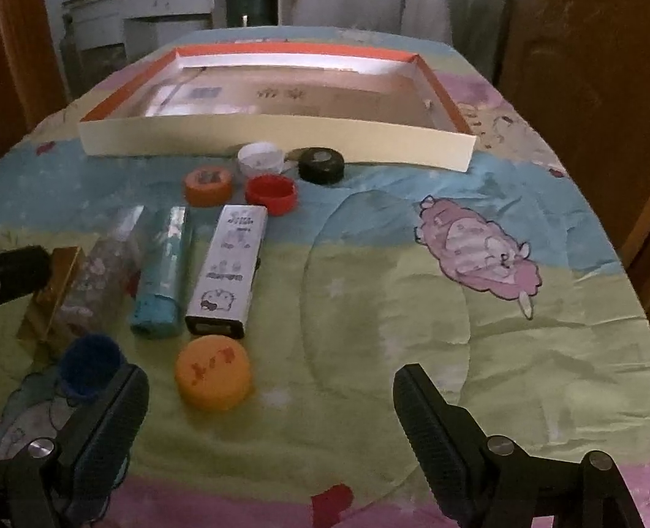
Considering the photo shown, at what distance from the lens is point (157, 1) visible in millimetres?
1374

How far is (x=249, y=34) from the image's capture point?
0.593m

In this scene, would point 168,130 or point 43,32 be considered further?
point 43,32

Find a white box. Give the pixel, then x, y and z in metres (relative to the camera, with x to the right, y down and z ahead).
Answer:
(227, 271), at (-0.044, 0.003, 0.168)

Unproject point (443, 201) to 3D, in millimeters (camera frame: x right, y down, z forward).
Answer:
(77, -40, 235)

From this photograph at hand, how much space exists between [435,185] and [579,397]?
160 millimetres

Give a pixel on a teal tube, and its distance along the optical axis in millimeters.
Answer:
[162, 280], 162 millimeters

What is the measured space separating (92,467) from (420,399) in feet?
0.267

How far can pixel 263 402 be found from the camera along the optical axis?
137 mm

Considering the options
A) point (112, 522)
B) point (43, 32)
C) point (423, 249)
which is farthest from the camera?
point (43, 32)

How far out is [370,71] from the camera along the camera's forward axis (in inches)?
16.16

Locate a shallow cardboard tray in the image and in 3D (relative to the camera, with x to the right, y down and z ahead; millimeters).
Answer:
(277, 130), at (-31, -90, 244)

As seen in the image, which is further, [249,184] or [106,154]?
[106,154]

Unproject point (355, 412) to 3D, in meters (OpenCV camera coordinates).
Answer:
(0.012, 0.056, 0.136)

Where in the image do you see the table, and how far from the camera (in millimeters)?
[404,339], 161 millimeters

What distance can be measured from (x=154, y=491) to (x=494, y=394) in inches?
5.50

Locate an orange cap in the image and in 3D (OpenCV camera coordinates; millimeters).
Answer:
[214, 373], at (-40, 41, 131)

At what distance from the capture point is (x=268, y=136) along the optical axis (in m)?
0.248

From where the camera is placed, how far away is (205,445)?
4.79 inches

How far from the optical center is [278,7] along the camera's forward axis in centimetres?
146.6

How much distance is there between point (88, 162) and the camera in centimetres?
25.2

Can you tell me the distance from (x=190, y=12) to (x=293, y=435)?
1.933m
